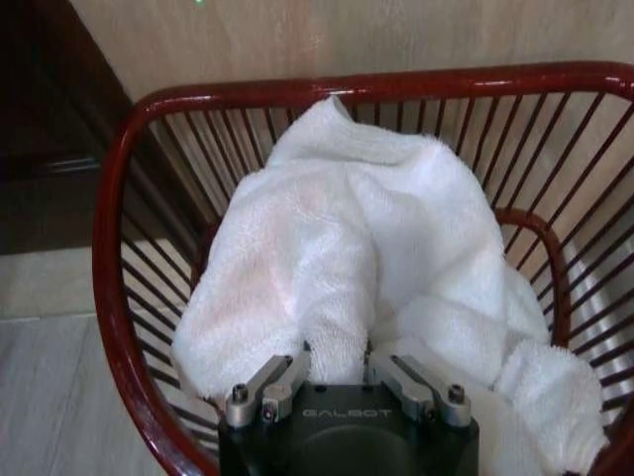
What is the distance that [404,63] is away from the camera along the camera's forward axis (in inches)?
10.59

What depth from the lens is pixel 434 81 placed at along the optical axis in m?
0.246

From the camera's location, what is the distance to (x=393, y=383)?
0.142 meters

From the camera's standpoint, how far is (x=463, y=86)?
0.246 meters
